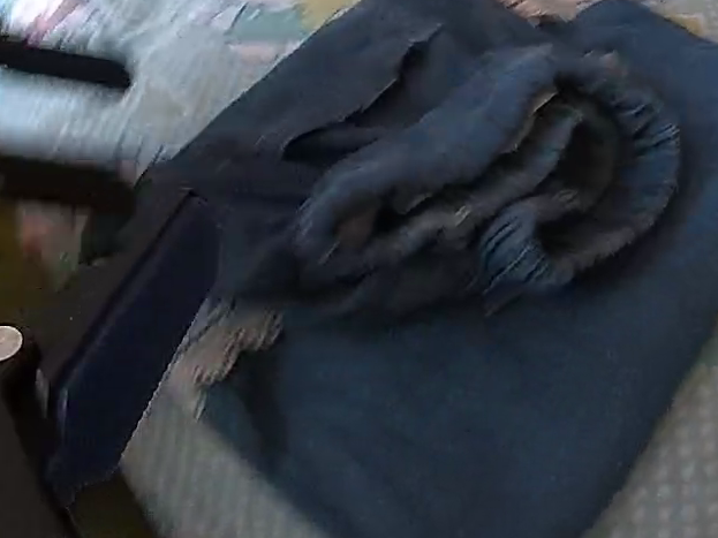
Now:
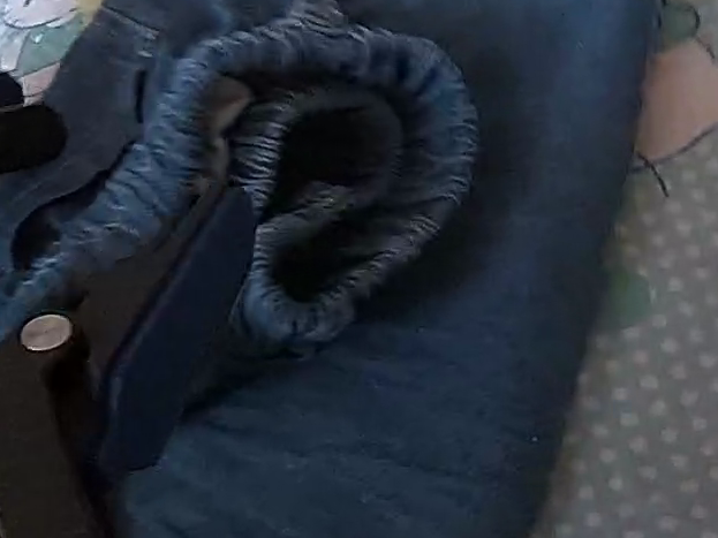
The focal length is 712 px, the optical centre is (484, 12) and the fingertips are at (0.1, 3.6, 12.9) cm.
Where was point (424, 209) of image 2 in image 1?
[619, 229]
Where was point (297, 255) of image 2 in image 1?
[544, 227]
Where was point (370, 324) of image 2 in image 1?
[551, 303]
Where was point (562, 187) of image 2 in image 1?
[702, 256]
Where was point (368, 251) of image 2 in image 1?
[576, 243]
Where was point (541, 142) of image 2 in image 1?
[694, 220]
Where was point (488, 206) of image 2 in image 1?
[648, 255]
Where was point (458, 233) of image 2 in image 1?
[622, 267]
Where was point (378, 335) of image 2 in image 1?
[546, 318]
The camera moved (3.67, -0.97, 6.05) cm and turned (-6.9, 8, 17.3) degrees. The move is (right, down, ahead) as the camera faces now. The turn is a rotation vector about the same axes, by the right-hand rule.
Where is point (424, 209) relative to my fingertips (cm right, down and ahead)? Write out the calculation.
Match in image 1: (619, 229)
Lens distortion: too large to triangulate
Depth by eye ≈ 15.5 cm
Right of the camera = (x − centre x) × depth / focal length = (424 − 484) × 15.5 / 712 = -1.3 cm
Down from the camera = (y − centre y) × depth / focal length = (209 − 12) × 15.5 / 712 = 4.3 cm
Offset = (right, down, depth) − fingertips = (-1.3, 4.3, 15.5) − (0.1, 3.6, 12.9) = (-1.4, 0.7, 2.6) cm
Between the fingers? no
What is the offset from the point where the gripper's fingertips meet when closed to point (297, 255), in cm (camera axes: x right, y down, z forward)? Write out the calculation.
Match in image 1: (544, 227)
Lens distortion: too large to triangulate
Depth by eye ≈ 14.7 cm
Right of the camera ≈ -4.1 cm
Down from the camera ≈ 5.4 cm
Offset = (right, down, depth) − fingertips = (-4.1, 5.4, 14.7) − (0.1, 3.6, 12.9) = (-4.2, 1.8, 1.8) cm
Between the fingers? no
